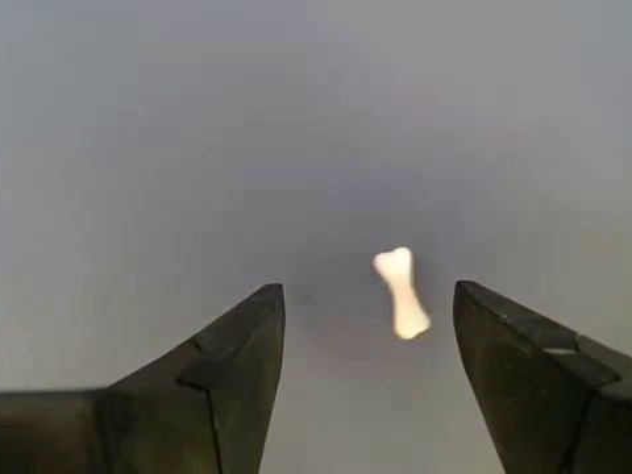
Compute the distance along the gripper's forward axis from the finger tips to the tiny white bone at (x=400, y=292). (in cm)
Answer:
Around 1 centimetre
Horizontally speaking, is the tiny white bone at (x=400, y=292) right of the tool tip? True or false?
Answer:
True
